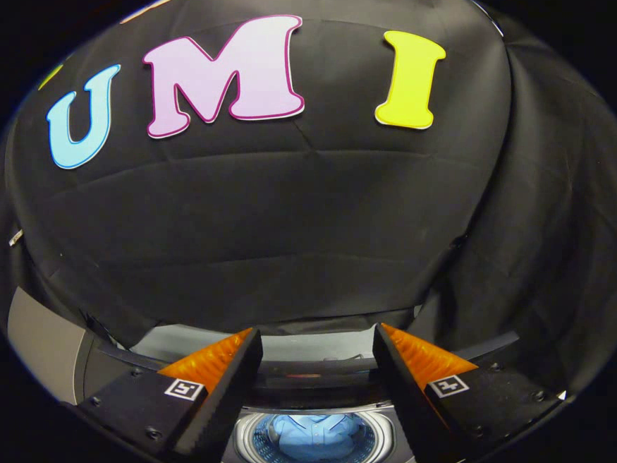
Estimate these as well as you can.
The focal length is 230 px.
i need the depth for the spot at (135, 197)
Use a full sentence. The spot at (135, 197) appears at a camera distance of 0.471 m.
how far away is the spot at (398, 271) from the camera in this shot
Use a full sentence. The z-distance from the camera to the spot at (398, 271) is 0.714 m.
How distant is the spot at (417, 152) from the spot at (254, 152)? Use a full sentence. The Euclidean distance from the spot at (254, 152) to the spot at (417, 152) measures 0.376 m.
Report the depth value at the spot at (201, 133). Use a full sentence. Relative to the camera, the spot at (201, 133) sits at a depth of 0.411 m.
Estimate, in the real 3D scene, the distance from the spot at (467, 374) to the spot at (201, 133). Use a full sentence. A straight line from the spot at (467, 374) to the spot at (201, 133) would be 0.552 m long.
